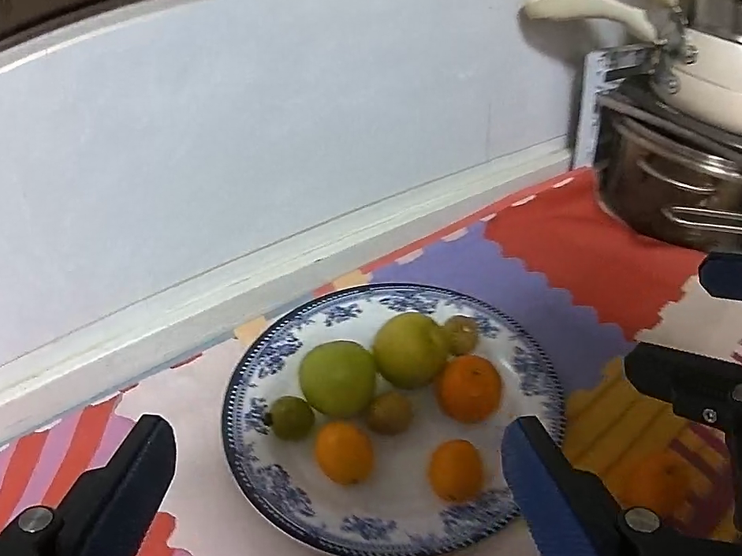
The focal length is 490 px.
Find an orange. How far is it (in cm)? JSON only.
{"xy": [468, 385], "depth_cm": 27.9}
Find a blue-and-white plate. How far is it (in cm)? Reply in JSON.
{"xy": [389, 516], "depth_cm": 24.6}
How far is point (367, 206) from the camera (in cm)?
39.3
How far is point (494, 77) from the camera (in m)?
0.391
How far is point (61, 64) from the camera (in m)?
0.218
